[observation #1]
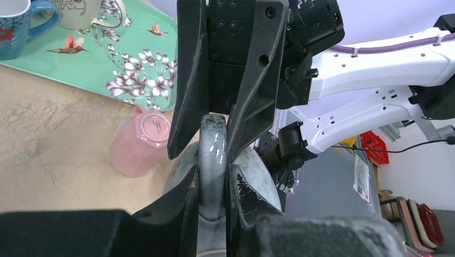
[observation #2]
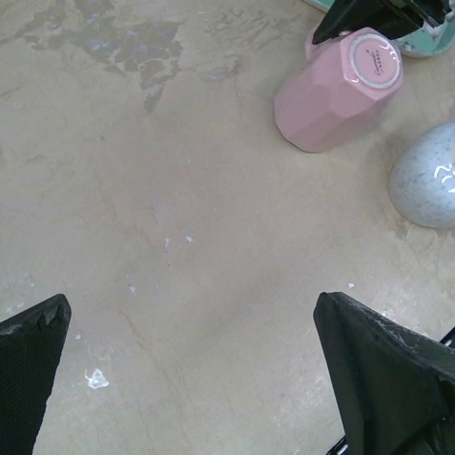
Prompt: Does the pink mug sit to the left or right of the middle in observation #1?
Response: Left

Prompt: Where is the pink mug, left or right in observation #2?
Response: Right

